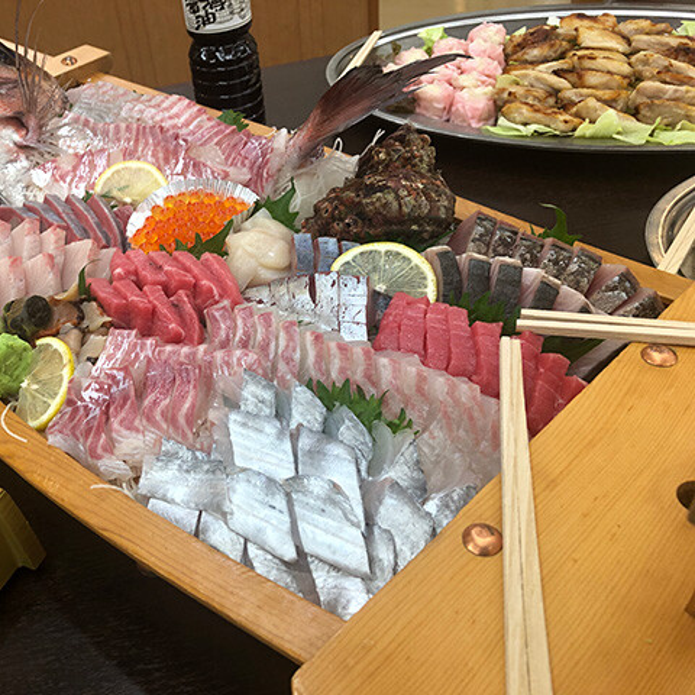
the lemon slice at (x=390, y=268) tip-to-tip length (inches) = 2.1
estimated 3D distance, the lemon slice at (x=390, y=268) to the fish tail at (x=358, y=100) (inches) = 4.9
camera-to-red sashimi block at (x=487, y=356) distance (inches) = 19.2
